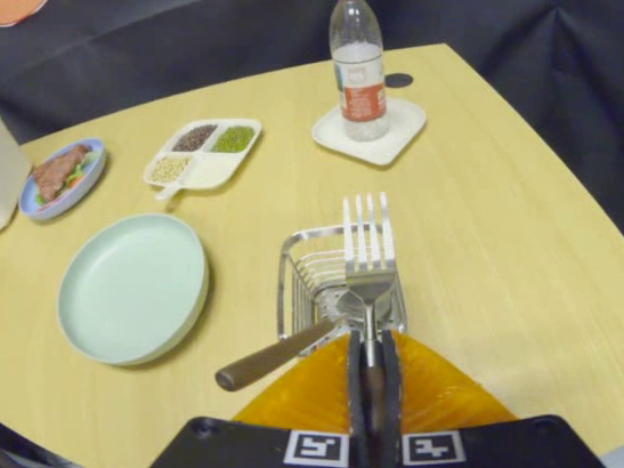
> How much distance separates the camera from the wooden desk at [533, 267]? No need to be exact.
Maybe 29 cm.
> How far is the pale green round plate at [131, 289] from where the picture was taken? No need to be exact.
Around 38 cm.
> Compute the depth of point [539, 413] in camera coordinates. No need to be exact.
20 cm from the camera.
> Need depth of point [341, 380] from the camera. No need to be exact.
Maybe 11 cm.
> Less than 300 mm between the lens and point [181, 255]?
Nope.
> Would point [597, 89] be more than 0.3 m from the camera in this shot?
Yep.
